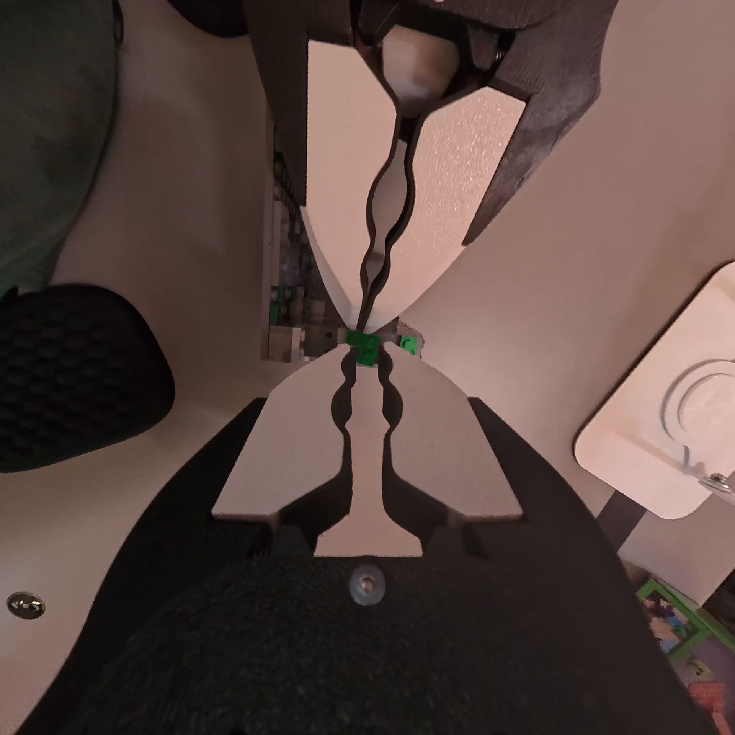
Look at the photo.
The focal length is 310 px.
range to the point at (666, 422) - 29.2 cm
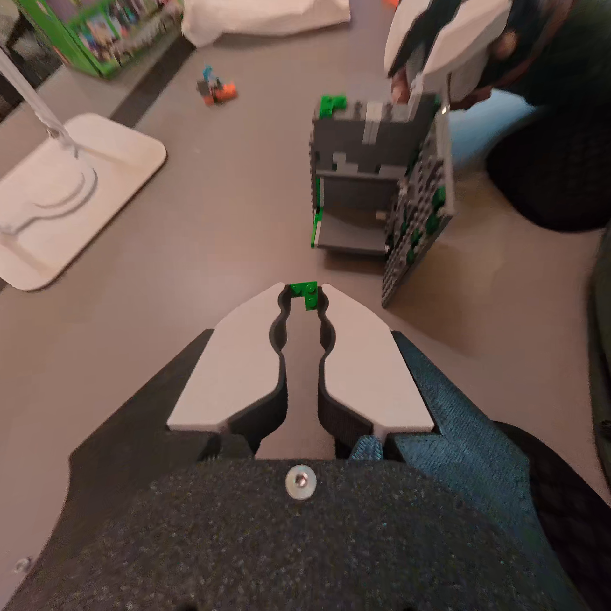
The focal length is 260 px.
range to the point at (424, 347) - 22.2 cm
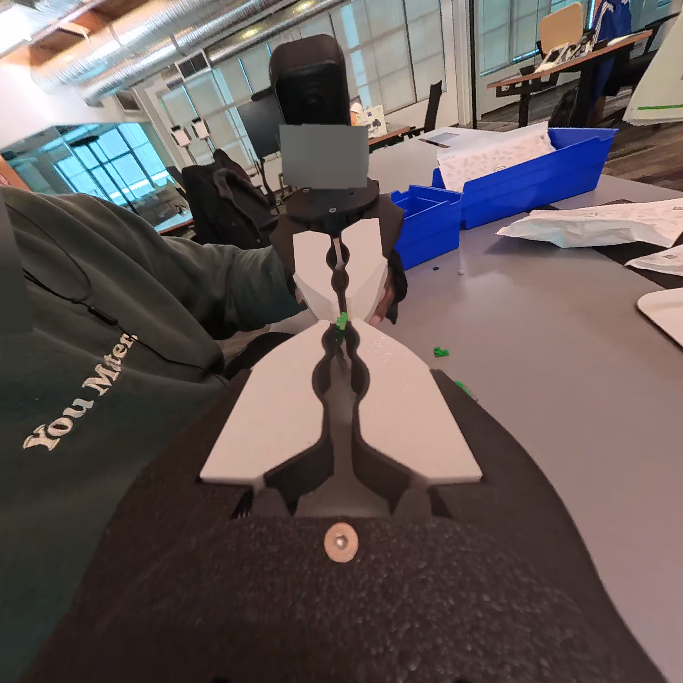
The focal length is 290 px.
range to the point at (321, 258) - 18.6 cm
